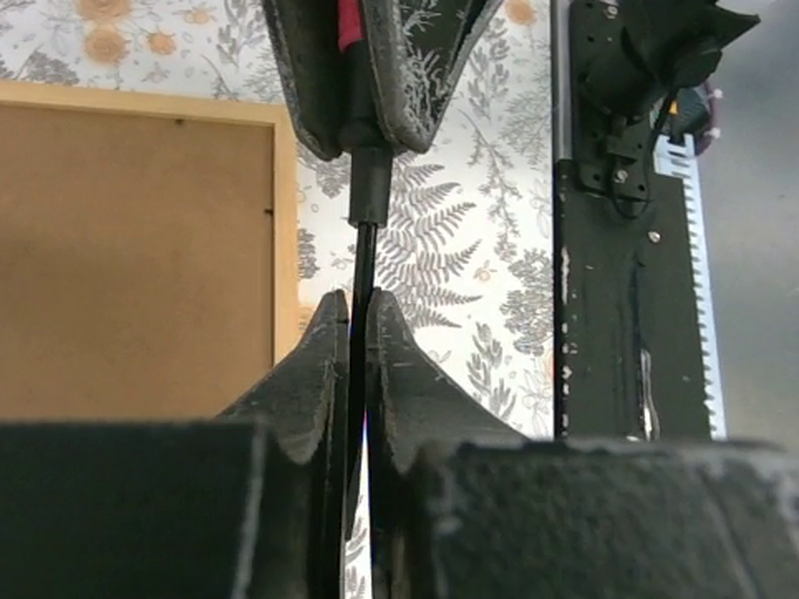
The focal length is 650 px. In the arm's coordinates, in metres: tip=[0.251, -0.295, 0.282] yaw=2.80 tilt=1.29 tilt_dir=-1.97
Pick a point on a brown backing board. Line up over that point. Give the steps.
Brown backing board: at (57, 253)
Going straight down, the gripper lands at: (275, 438)
Offset right in the picture ≈ -0.139 m
Offset up in the picture ≈ 0.104 m
Picture right, in the arm's axes = (cos(yaw), sin(yaw)) = (cos(2.80), sin(2.80)) = (-0.942, 0.335)
Picture up, in the arm's axes = (-sin(yaw), cos(yaw)) = (-0.335, -0.942)
Move = offset right × picture right + offset up × picture up = -0.139 × (-0.942, 0.335) + 0.104 × (-0.335, -0.942) = (0.096, -0.145) m
Target = tip + move = (0.251, -0.295) + (0.096, -0.145) = (0.347, -0.440) m
Distance to move = √(0.096² + (-0.145)²) = 0.174 m
Lined up before moving (within 0.02 m)? 0.174 ≥ 0.02, so no
